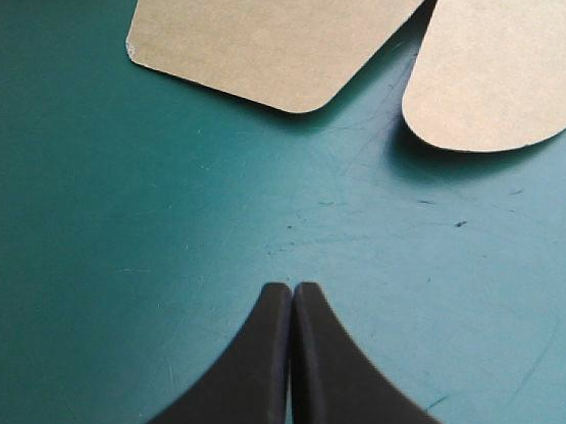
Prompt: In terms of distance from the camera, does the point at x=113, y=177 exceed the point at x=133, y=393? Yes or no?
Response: Yes

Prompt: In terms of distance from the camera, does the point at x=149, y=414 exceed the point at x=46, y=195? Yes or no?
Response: No

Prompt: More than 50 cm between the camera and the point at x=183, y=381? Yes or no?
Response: No

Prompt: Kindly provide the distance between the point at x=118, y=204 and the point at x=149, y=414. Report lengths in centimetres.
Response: 9

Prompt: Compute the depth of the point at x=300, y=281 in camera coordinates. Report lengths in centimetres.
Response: 23

